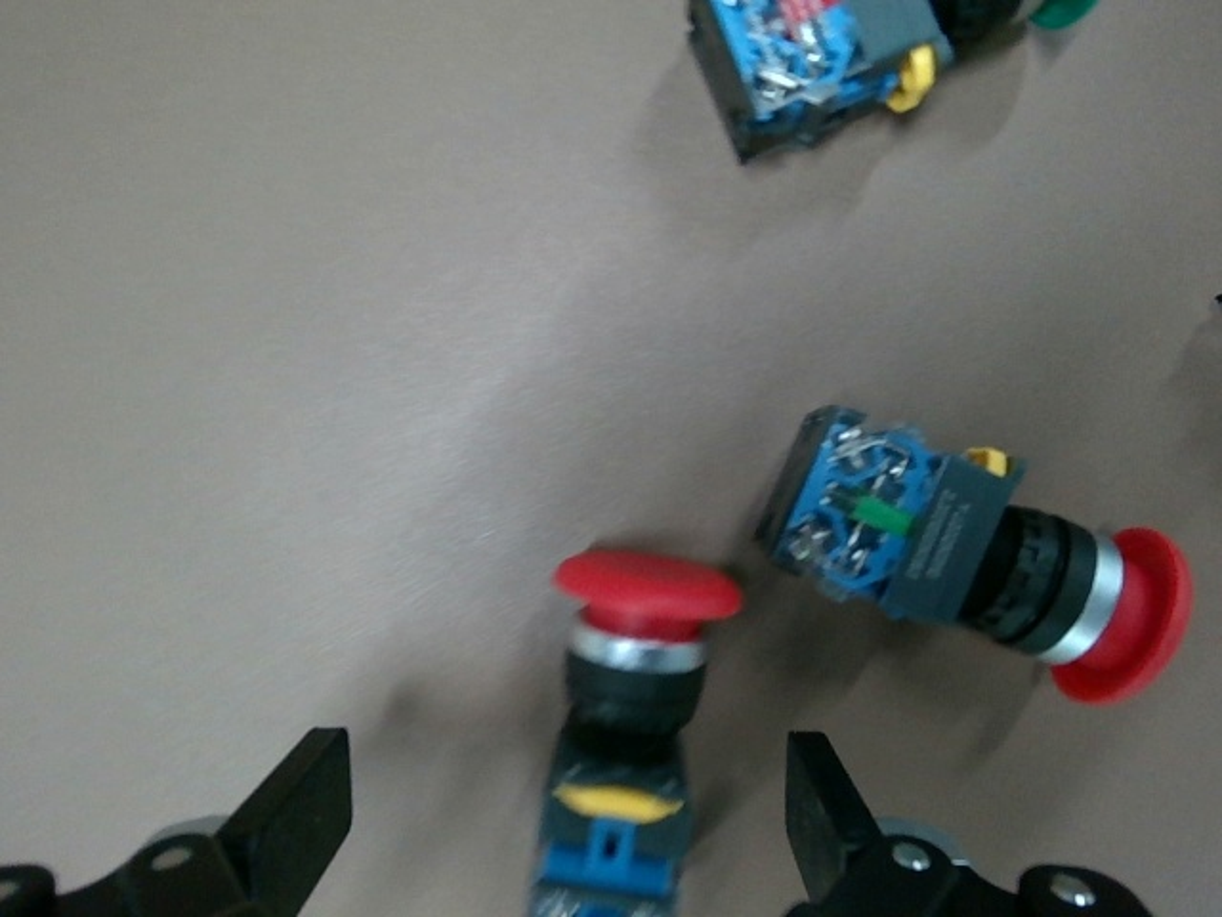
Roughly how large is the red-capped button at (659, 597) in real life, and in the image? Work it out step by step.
Real size: about 3.8 cm
Opposite edges: (555, 583), (738, 609)
Apparent size = sqrt((738 - 555)^2 + (609 - 583)^2) = 185 px
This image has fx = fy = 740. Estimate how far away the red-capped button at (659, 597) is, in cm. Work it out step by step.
Distance from the camera = focal length * real size / apparent size = 740 * 3.8 / 185 = 15.2 cm
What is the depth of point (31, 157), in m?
0.17
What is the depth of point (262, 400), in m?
0.17
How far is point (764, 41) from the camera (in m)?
0.14
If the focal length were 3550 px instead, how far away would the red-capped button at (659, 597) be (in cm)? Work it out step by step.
Distance from the camera = focal length * real size / apparent size = 3550 * 3.8 / 185 = 72.9 cm
